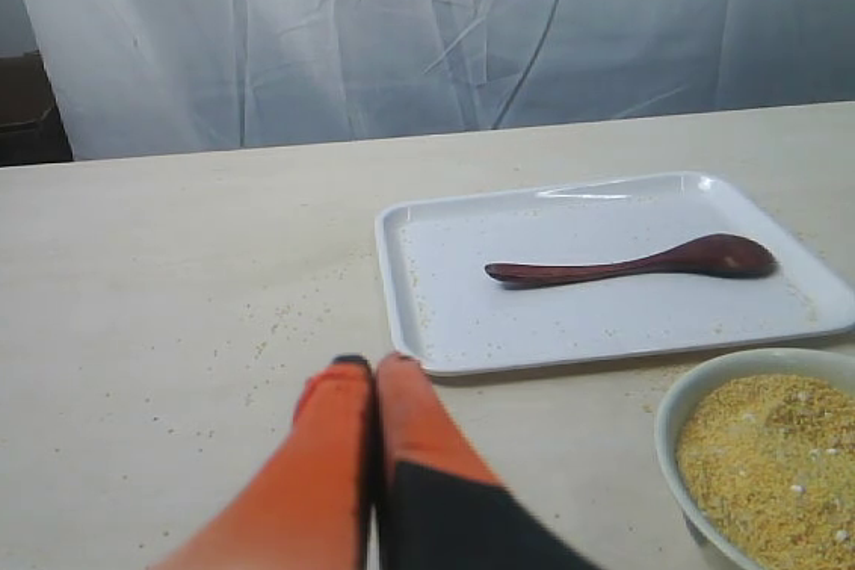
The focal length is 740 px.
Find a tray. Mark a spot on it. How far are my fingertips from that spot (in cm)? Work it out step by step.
Where the fingertips would meet: pixel (379, 408), depth: about 12.0 cm
Tray: pixel (434, 321), depth: about 46.7 cm
Ahead = object depth - fingertip depth = 46.7 - 12.0 = 34.7 cm
Right of the fingertips: about 3.9 cm
Down from the fingertips: about 3.8 cm
Straight-line distance = sqrt(ahead^2 + right^2 + down^2) = sqrt(34.7^2 + 3.9^2 + 3.8^2) = 35.1 cm
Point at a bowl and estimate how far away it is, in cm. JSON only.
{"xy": [668, 443], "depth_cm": 32.1}
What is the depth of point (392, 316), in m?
0.464
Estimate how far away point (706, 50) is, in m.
0.815
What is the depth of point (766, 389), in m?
0.353
